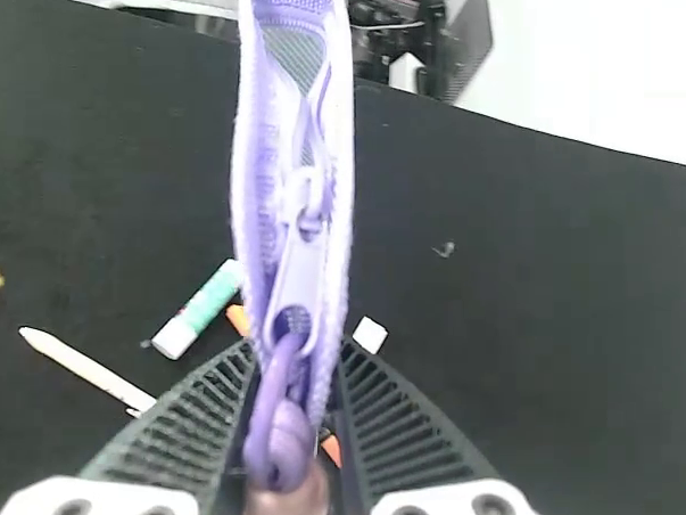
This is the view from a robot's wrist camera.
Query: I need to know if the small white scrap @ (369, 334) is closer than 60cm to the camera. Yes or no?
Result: yes
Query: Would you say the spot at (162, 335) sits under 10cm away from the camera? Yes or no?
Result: no
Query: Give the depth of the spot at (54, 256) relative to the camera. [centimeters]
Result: 35.8cm
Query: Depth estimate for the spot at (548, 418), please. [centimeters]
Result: 40.9cm
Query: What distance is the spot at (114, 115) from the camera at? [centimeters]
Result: 42.0cm
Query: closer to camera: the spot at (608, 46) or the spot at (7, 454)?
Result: the spot at (7, 454)
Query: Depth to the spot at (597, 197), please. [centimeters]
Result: 52.5cm
